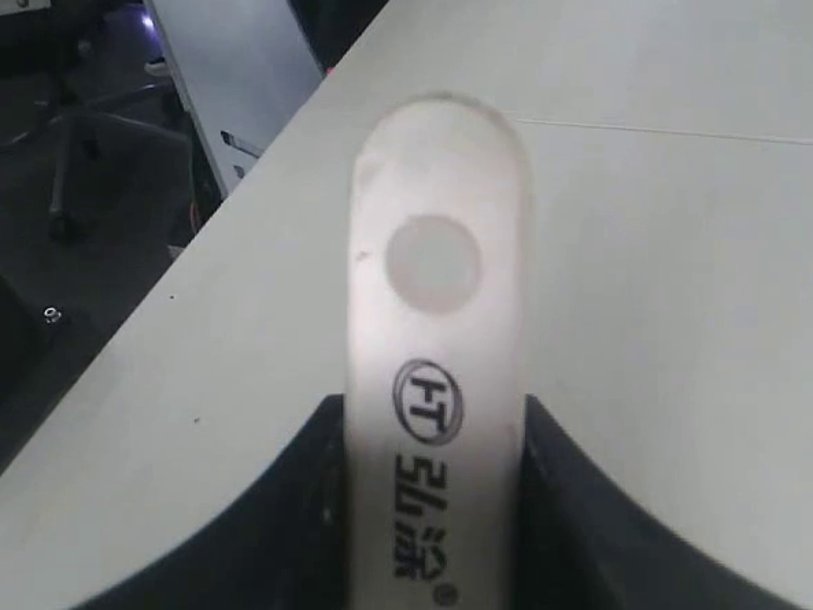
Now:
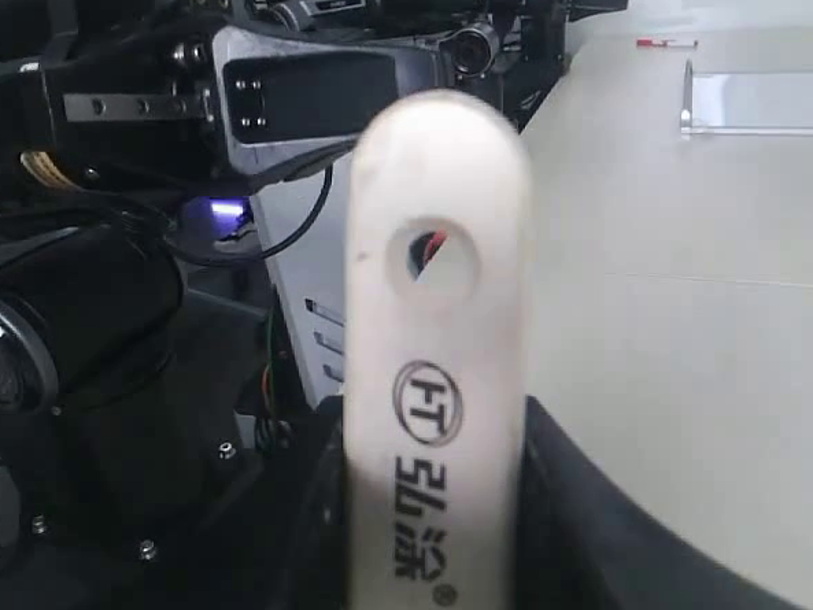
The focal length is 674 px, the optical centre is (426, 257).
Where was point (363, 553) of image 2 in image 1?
moved
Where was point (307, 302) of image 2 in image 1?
[224, 134]
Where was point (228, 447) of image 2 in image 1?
[52, 312]
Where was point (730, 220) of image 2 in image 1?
[610, 54]
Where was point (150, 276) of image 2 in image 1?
out of view
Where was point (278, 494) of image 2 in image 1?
on the gripper
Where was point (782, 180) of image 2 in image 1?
[677, 5]
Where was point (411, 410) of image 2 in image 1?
moved
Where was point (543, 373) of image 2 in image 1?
hidden
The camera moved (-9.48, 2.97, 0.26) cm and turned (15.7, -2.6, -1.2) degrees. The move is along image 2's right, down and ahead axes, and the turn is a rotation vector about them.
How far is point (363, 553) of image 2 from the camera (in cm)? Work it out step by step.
In image 1: it moved, so can't triangulate
Depth ≈ 9.4 cm
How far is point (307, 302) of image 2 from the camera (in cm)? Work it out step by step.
In image 1: (224, 134)
Lens distortion: small
Without the rotation = (224, 134) rotated by (-15.7, 2.6, 1.2) degrees = (260, 317)
Parallax in x = 260 - 307 = -47 px
Pixels from centre = 260 - 426 = -166 px
Depth = (focal length × move right - pixels from centre × move ahead) / parallax = (674 × (-9.48) - (-166) × 0.26) / (-47) = (-6389.52 - (-43.16)) / (-47) = -6346.36 / (-47) = 135.0 cm
